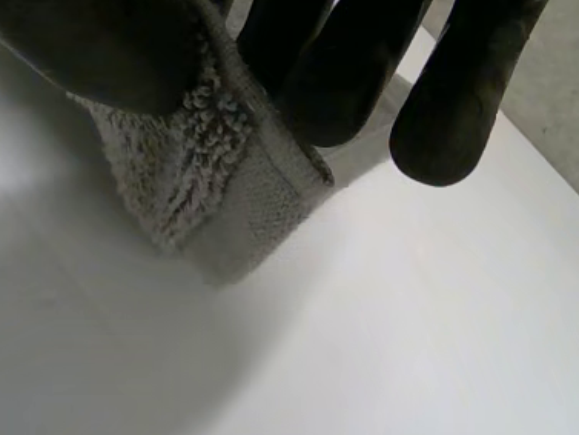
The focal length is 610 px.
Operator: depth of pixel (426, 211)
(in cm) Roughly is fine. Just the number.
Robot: 36
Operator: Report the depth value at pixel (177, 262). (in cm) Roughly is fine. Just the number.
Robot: 21
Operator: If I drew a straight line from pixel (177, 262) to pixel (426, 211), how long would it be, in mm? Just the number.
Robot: 193
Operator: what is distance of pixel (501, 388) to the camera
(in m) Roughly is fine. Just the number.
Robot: 0.30
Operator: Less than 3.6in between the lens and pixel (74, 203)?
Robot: no
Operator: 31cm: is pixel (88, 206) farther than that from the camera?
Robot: no
